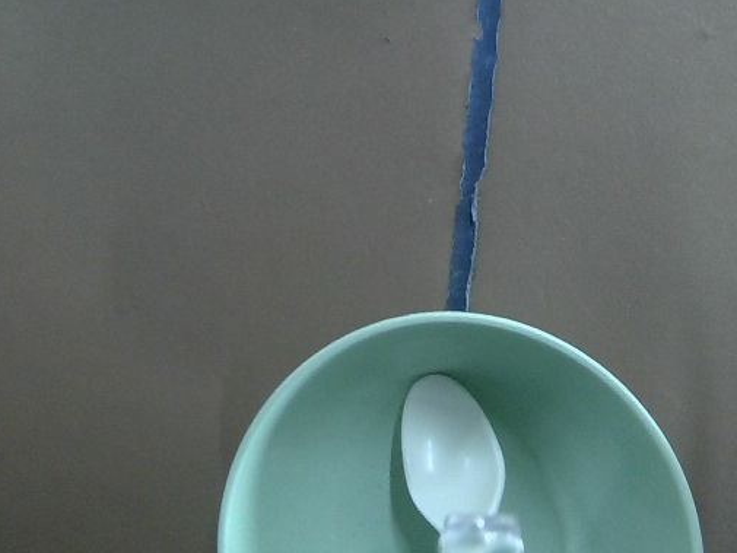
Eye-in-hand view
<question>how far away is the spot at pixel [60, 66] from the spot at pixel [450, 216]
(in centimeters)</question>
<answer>roughly 17.4cm</answer>
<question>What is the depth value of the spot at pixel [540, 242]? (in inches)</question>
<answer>roughly 9.7in</answer>
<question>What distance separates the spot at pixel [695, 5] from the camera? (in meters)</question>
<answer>roughly 0.240m</answer>
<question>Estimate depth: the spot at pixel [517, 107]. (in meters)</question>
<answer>roughly 0.249m</answer>
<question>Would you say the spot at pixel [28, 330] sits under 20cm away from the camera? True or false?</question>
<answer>false</answer>
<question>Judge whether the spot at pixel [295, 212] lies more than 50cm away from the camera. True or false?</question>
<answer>false</answer>
